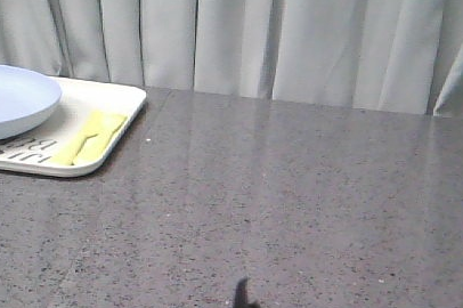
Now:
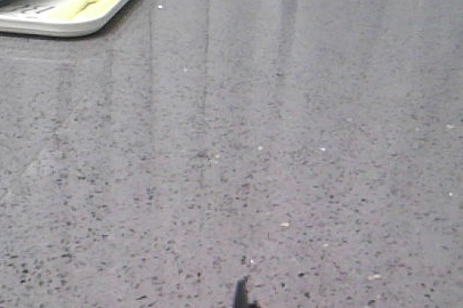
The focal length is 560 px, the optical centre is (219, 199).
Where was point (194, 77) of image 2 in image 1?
[175, 222]
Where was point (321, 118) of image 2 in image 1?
[278, 269]
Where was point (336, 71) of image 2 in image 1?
[295, 217]
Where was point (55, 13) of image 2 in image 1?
[58, 150]
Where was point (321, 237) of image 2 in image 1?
out of view
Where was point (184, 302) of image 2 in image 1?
out of view
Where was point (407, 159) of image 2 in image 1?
out of view
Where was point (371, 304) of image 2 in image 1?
out of view
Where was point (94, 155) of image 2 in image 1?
out of view
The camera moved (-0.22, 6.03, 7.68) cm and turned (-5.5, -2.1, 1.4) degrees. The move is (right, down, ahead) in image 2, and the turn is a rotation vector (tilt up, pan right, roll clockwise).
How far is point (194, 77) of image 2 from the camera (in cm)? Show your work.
In image 1: (175, 222)
Lens distortion: small
With the camera's turn undone = (175, 222) rotated by (5.5, 2.1, -1.4) degrees = (196, 169)
Shift in y = 169 - 77 = 92 px
Pixels from centre = 169 - 199 = -30 px
Depth = (focal length * move down - pixels from centre * move ahead) / shift = (560 * 6.03 - (-30) * 7.68) / 92 = (3376.8 - (-230.4)) / 92 = 3607.2 / 92 = 39.2 cm
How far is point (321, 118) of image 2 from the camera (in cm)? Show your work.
In image 1: (278, 269)
Lens distortion: small
With the camera's turn undone = (278, 269) rotated by (5.5, 2.1, -1.4) degrees = (299, 213)
Shift in y = 213 - 118 = 95 px
Pixels from centre = 213 - 199 = 14 px
Depth = (focal length * move down - pixels from centre * move ahead) / shift = (560 * 6.03 - 14 * 7.68) / 95 = (3376.8 - 107.52) / 95 = 3269.28 / 95 = 34.4 cm
